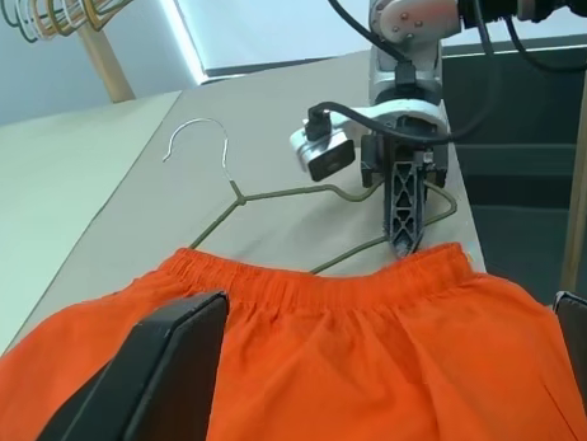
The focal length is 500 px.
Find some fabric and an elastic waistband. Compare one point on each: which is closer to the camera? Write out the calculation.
Fabric: at (398, 416), depth ≈ 28.7 cm
Elastic waistband: at (435, 270), depth ≈ 35.5 cm
Compare the depths: 28.7 < 35.5
Answer: fabric
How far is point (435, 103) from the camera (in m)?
0.384
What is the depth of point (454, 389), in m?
0.285
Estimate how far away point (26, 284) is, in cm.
49.1
